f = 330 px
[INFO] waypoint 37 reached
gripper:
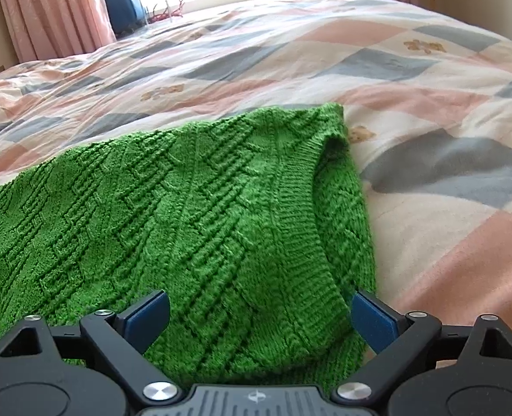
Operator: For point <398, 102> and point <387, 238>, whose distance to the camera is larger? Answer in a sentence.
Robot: Seen from the camera, of point <398, 102> and point <387, 238> the further one is point <398, 102>.
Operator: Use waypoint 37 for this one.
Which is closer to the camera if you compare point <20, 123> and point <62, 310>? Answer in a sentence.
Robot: Of point <20, 123> and point <62, 310>, the lower depth value goes to point <62, 310>.
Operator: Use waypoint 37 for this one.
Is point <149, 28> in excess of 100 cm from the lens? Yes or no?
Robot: yes
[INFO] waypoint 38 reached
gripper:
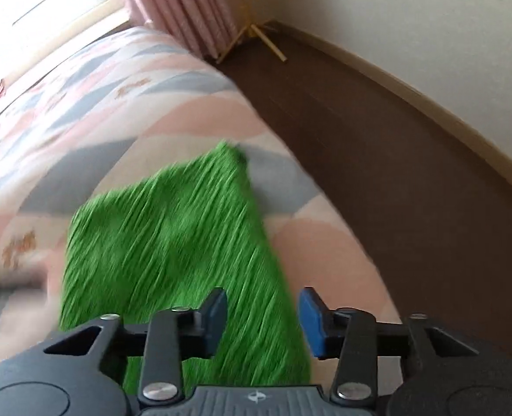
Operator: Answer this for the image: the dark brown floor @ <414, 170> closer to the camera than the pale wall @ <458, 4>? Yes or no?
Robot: no
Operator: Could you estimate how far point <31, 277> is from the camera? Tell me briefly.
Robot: Point <31, 277> has a depth from the camera of 34.8 cm.
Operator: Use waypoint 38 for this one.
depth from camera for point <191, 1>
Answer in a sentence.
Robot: The estimated depth of point <191, 1> from the camera is 153.3 cm.
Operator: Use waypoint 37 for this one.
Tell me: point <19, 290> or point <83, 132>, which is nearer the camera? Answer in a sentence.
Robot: In the comparison between point <19, 290> and point <83, 132>, the closer to the camera is point <19, 290>.
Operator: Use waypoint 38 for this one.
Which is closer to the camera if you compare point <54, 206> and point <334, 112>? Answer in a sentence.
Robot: Out of point <54, 206> and point <334, 112>, closest to the camera is point <54, 206>.
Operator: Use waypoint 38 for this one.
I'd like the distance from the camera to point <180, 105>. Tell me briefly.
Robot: The camera is separated from point <180, 105> by 46.0 cm.
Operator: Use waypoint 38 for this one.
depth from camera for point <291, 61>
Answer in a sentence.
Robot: From where the picture was taken, point <291, 61> is about 161.2 cm away.
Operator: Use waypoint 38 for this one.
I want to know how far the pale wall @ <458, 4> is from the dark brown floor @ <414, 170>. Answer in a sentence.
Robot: The real-world distance between the pale wall @ <458, 4> and the dark brown floor @ <414, 170> is approximately 56.5 cm.
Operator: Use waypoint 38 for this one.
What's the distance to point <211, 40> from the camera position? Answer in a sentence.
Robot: Seen from the camera, point <211, 40> lies at a depth of 175.7 cm.
